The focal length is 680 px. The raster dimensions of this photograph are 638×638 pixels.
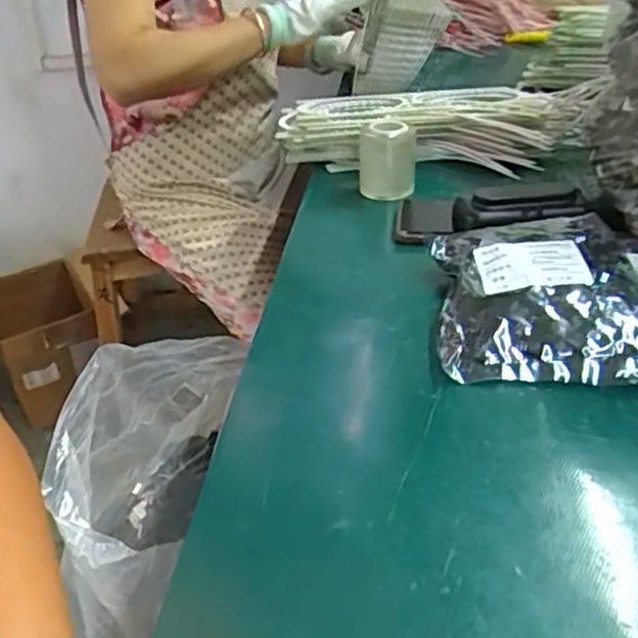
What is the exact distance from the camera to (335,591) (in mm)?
300

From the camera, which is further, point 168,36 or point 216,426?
point 168,36

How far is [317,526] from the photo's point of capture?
33.5 centimetres

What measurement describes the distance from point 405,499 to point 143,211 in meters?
0.774

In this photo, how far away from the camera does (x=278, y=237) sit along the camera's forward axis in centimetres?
101.6

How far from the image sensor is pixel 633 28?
546 millimetres

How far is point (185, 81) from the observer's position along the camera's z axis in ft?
2.589

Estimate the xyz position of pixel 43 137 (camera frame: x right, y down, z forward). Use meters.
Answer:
(-0.661, -0.435, 1.640)

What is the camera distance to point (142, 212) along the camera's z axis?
1.012 m

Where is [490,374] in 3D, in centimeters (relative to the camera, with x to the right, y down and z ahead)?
(10.5, 3.4, 41.8)

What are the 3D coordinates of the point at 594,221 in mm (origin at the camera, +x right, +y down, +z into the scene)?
(202, -71, 500)

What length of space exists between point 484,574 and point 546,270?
222mm

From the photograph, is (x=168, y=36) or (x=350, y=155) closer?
(x=350, y=155)

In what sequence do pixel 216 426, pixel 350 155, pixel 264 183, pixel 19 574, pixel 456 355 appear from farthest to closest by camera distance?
pixel 264 183 > pixel 350 155 > pixel 216 426 > pixel 456 355 > pixel 19 574

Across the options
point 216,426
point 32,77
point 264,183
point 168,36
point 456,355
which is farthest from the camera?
point 32,77

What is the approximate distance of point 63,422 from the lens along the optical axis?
0.524 metres

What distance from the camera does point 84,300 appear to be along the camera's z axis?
1.720m

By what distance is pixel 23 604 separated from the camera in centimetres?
25.1

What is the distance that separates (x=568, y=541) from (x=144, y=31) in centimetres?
72.2

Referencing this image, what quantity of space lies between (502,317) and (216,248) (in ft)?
2.008

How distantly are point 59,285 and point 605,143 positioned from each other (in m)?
1.481

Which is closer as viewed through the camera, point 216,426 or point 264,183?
point 216,426

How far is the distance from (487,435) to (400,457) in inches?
2.01
